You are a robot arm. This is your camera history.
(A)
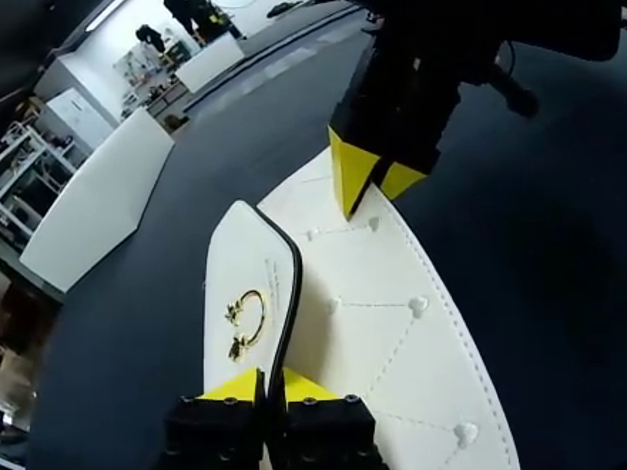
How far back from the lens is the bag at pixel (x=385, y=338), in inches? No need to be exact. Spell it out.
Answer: four inches
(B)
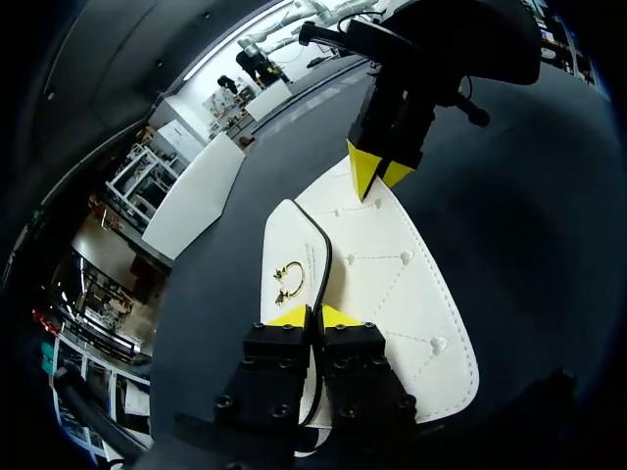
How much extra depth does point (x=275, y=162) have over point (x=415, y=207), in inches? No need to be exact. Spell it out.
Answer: twelve inches
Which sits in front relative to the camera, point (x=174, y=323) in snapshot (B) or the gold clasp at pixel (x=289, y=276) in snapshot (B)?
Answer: the gold clasp at pixel (x=289, y=276) in snapshot (B)
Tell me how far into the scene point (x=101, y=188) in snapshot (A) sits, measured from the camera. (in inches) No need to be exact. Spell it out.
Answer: seventeen inches
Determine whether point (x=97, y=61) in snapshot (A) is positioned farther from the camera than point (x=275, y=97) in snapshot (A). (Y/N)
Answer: Y
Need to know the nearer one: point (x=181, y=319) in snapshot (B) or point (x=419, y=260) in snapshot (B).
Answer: point (x=419, y=260) in snapshot (B)
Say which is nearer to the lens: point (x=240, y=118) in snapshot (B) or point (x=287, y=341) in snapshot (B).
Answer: point (x=287, y=341) in snapshot (B)
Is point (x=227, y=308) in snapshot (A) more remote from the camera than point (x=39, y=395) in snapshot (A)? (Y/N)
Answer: N
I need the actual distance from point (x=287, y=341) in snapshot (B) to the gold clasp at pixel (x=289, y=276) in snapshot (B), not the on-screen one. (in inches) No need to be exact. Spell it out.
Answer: three inches
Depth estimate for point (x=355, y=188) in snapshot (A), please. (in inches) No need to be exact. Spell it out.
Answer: six inches
